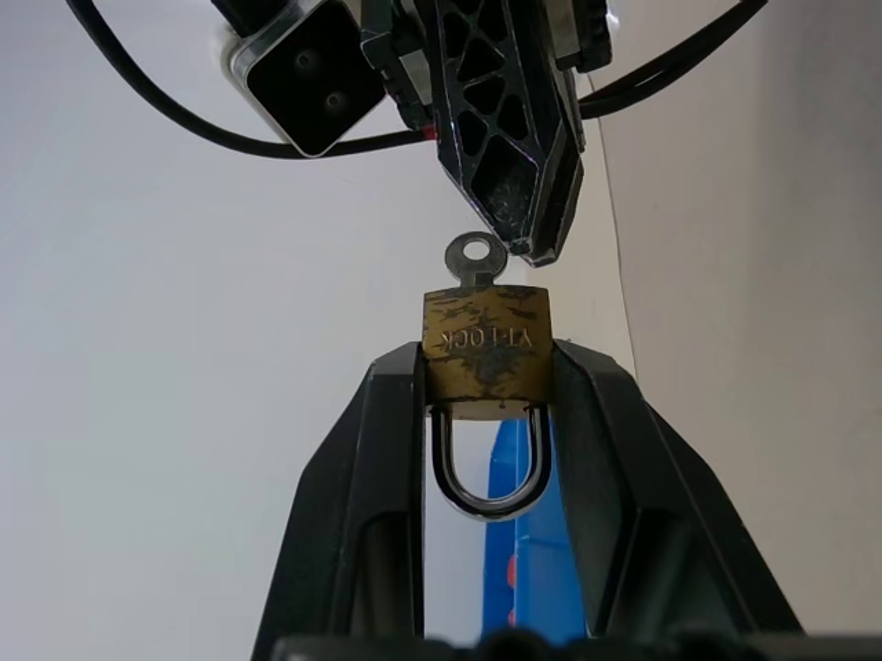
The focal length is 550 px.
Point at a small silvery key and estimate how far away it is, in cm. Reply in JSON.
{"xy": [477, 256], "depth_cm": 10.9}
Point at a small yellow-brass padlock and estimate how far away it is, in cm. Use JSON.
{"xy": [485, 362], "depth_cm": 9.4}
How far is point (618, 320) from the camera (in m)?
0.46
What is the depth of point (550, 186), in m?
0.10
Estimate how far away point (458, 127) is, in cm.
10.4
